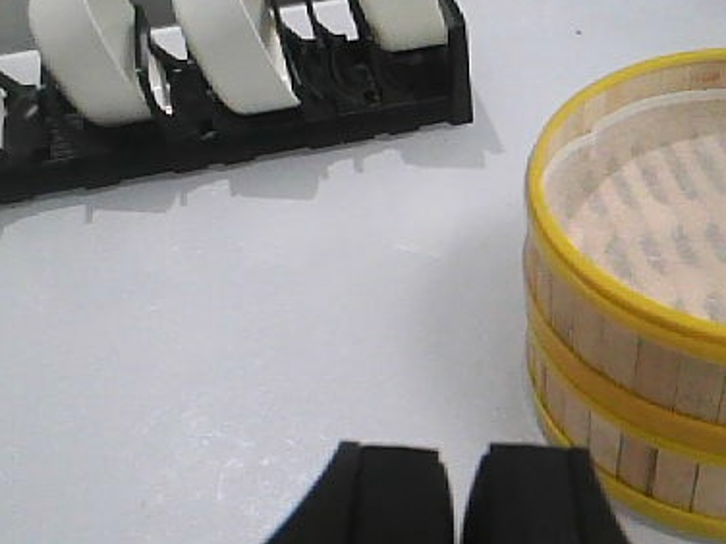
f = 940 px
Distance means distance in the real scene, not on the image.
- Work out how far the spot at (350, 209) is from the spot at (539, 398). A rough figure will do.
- 216 millimeters
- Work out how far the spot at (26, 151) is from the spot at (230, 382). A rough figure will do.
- 258 millimeters
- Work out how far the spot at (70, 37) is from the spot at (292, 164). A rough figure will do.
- 159 millimeters
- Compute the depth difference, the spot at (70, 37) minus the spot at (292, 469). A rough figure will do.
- 151 millimeters
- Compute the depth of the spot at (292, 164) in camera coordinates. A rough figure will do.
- 674 millimeters
